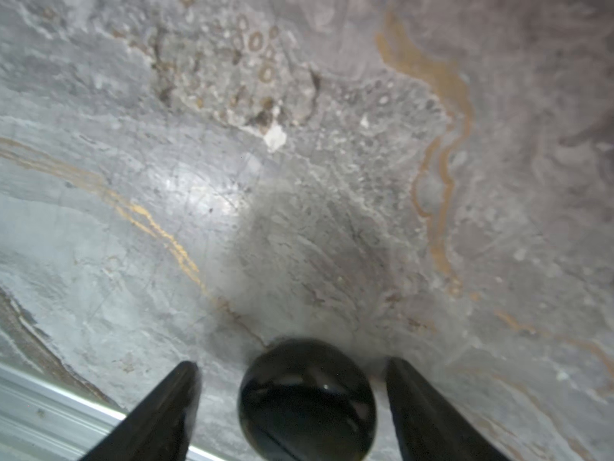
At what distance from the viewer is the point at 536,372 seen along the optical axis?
0.090 meters

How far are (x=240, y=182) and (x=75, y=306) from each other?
0.307 ft

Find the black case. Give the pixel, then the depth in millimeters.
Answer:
(307,400), 87 millimeters

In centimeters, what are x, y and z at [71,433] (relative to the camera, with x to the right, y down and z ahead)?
(-13.5, 10.8, 14.2)

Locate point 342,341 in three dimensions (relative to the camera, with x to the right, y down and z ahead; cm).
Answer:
(1.3, 3.8, 9.6)

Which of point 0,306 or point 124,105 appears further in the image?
point 0,306

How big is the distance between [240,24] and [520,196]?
84 millimetres

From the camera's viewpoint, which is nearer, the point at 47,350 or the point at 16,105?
the point at 16,105

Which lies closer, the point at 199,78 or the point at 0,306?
the point at 199,78

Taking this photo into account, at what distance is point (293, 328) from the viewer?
0.096 metres

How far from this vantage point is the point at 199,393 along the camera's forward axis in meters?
0.111

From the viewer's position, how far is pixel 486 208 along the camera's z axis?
0.241 ft

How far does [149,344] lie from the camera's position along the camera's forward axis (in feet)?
0.356

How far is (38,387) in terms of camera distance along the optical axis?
0.130 meters

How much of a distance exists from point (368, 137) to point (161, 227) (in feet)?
0.239

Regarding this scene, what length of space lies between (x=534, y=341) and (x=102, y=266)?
154 mm

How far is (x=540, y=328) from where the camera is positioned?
3.33 inches

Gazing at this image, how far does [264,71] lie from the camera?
0.219 feet
